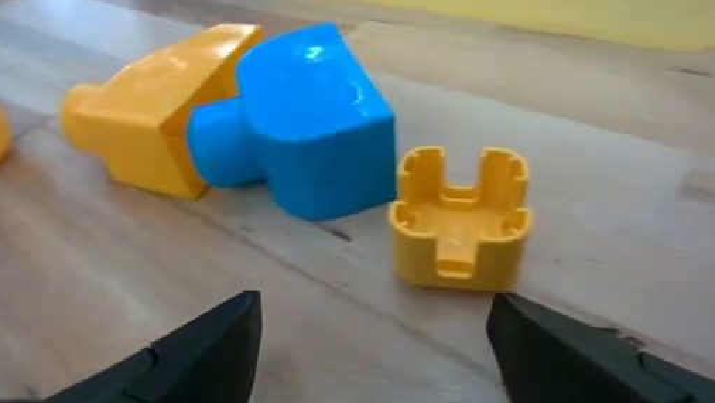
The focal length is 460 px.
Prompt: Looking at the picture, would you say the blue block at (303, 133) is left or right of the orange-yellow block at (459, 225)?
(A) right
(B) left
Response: B

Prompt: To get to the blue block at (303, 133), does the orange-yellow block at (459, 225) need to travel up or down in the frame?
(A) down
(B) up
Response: B

